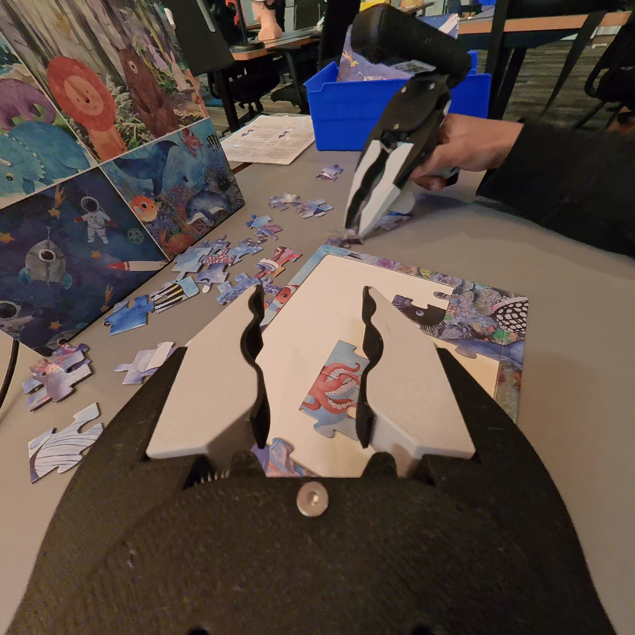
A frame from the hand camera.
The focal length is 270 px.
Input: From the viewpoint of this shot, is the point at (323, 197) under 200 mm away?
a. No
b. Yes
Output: a.
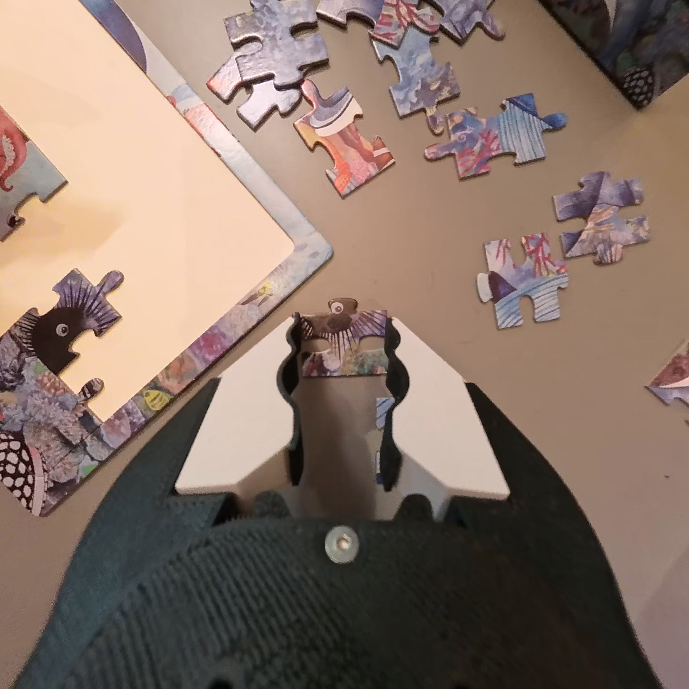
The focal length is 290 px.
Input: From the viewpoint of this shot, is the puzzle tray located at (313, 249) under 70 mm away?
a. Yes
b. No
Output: b.
